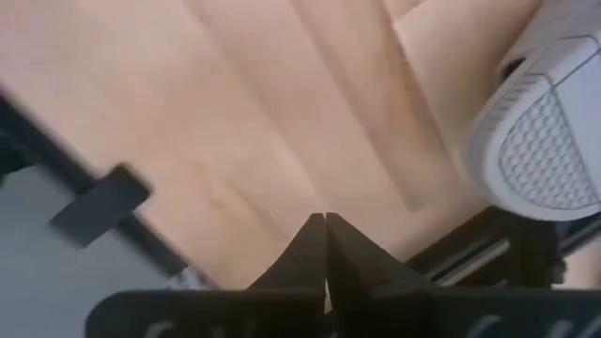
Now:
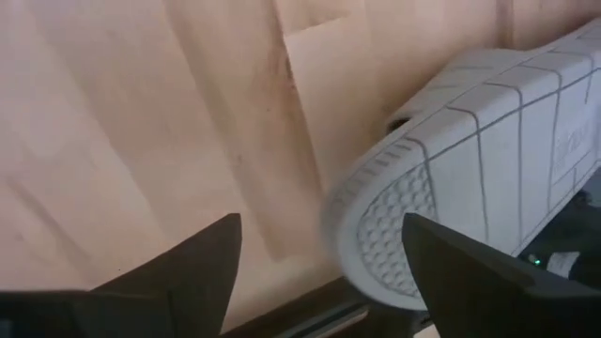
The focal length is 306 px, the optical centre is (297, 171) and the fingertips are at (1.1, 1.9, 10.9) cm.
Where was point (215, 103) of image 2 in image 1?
[349, 92]
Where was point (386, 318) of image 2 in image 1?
[530, 241]
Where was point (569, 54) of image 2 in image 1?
out of view
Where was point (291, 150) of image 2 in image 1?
[413, 116]
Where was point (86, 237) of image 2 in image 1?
[275, 212]
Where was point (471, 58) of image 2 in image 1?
out of view
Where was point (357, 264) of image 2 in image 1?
[503, 186]
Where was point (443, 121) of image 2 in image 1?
[562, 50]
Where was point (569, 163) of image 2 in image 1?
out of view
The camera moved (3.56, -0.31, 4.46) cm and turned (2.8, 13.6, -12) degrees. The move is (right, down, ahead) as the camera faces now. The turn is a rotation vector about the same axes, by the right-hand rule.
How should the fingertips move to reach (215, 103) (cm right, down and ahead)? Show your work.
Match in image 1: (349, 92)
Lens distortion: small
Without the rotation = (349, 92) rotated by (-2.8, -13.6, 12) degrees = (289, 114)
Shift in x = 289 - 215 = 74 px
Pixels from centre = 289 - 297 = -8 px
Depth = (focal length × move right - pixels from centre × move ahead) / shift = (306 × 3.56 - (-8) × 4.46) / 74 = (1089.36 - (-35.68)) / 74 = 1125.04 / 74 = 15.2 cm
Right of the camera = (x - centre x) × depth / focal length = (215 - 297) × 15.2 / 306 = -4.1 cm
Down from the camera = (y - centre y) × depth / focal length = (103 - 171) × 15.2 / 306 = -3.4 cm
Offset = (right, down, depth) - fingertips = (-4.1, -3.4, 15.2) - (1.1, 1.9, 10.9) = (-5.2, -5.3, 4.3) cm
Between the fingers? no
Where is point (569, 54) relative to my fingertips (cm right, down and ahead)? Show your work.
Match in image 1: out of view, so can't triangulate
Depth by eye ≈ 14.4 cm
Right of the camera ≈ 13.0 cm
Down from the camera ≈ -5.6 cm
Offset = (right, down, depth) - fingertips = (13.0, -5.6, 14.4) - (1.1, 1.9, 10.9) = (11.9, -7.5, 3.5) cm
Between the fingers? no
